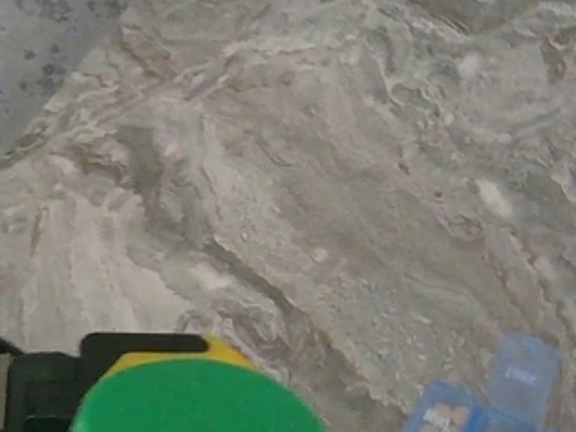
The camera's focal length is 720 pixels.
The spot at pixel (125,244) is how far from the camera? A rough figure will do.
55 centimeters.
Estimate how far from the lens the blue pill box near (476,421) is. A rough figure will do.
38 centimeters.
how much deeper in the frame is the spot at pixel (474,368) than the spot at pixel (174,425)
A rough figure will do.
29 centimeters.
